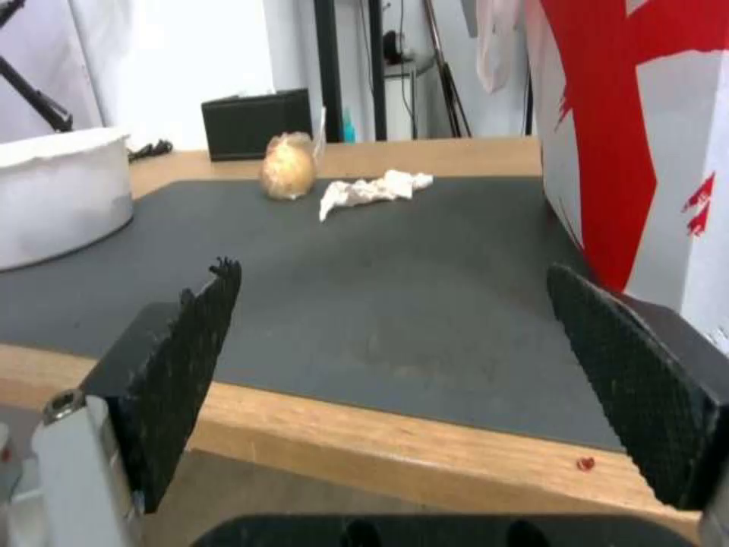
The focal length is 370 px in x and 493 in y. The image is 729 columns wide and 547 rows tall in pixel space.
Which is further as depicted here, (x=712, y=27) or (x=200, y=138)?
(x=200, y=138)

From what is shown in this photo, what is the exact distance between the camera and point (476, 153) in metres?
0.68

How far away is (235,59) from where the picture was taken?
2.814 feet

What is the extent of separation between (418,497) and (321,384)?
3.22 inches

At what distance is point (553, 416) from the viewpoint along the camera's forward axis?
20.7 centimetres

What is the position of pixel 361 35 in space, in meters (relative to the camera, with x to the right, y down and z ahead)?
(-0.015, -0.725, 1.483)

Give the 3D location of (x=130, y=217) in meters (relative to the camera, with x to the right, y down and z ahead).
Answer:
(-0.341, -0.063, 0.532)

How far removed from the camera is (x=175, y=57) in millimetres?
898

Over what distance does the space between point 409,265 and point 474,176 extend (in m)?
0.27

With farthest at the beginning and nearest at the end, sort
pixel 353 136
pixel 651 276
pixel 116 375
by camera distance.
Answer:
pixel 353 136
pixel 651 276
pixel 116 375

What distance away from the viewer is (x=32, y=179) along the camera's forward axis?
405 millimetres

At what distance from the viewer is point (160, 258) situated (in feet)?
1.43

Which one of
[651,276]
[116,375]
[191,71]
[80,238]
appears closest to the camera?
[116,375]

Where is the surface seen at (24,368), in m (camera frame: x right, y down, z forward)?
(-0.281, 0.058, 0.302)

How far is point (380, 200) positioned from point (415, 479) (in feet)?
1.15

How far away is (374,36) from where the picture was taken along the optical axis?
1.36 metres

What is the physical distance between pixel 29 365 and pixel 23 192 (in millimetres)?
188

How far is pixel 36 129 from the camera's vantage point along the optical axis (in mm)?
1042

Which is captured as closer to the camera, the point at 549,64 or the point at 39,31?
the point at 549,64

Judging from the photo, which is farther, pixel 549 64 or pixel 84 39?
pixel 84 39

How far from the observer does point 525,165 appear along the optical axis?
58.8 centimetres

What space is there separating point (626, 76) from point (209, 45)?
904 mm

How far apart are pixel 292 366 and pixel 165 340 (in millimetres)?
184
